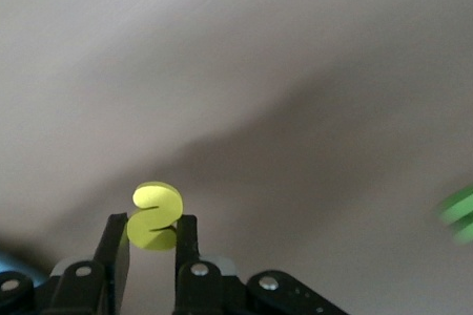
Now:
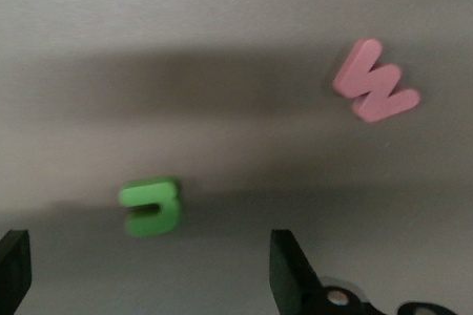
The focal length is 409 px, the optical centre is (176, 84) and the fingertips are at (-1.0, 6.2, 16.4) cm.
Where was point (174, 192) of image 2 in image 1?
out of view
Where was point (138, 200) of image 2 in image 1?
[464, 211]
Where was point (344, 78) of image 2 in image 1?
out of view
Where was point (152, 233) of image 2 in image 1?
out of view
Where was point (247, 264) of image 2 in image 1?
out of view
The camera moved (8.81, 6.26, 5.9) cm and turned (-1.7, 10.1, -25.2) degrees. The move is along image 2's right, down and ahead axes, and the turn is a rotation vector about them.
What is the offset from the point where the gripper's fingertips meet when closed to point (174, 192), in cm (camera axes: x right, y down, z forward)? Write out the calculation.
Same point in image 1: out of view, so can't triangulate
Depth ≈ 17.4 cm
Right of the camera = (x - centre x) · depth / focal length = (174 - 176) · 17.4 / 409 = -0.1 cm
Down from the camera = (y - centre y) · depth / focal length = (192 - 84) · 17.4 / 409 = 4.6 cm
From the fingertips = (right, down, depth) - fingertips = (-0.1, 4.6, 17.4) - (-1.0, 6.2, 16.4) = (0.9, -1.6, 1.0) cm
Would closing now pinch that exact spot? maybe
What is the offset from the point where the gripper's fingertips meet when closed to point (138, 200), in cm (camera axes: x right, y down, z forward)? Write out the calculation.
Same point in image 1: (464, 211)
Lens distortion: small
With the camera's turn undone = (464, 211) rotated by (1.7, -10.1, 25.2) degrees = (298, 273)
Shift in x = 298 - 138 = 160 px
Pixels from centre = 298 - 176 = 122 px
Depth = (focal length · move right - pixels from centre · move ahead) / shift = (409 · 8.81 - 122 · 5.9) / 160 = (3603.29 - 719.8) / 160 = 2883.49 / 160 = 18.0 cm
Right of the camera = (x - centre x) · depth / focal length = (138 - 176) · 18.0 / 409 = -1.7 cm
Down from the camera = (y - centre y) · depth / focal length = (200 - 84) · 18.0 / 409 = 5.1 cm
From the fingertips = (right, down, depth) - fingertips = (-1.7, 5.1, 18.0) - (-1.0, 6.2, 16.4) = (-0.7, -1.1, 1.6) cm
Would closing now pinch that exact spot? no
